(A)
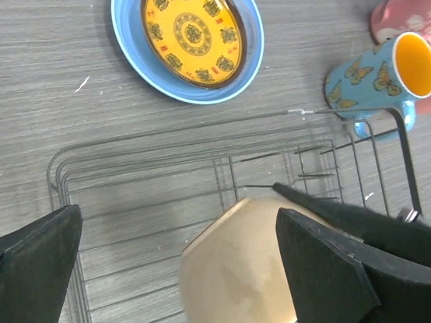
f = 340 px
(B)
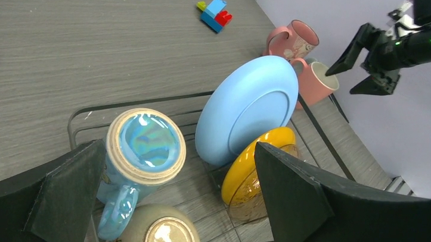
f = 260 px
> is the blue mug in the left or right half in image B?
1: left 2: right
1: left
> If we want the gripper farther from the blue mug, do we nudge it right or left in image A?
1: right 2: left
2: left
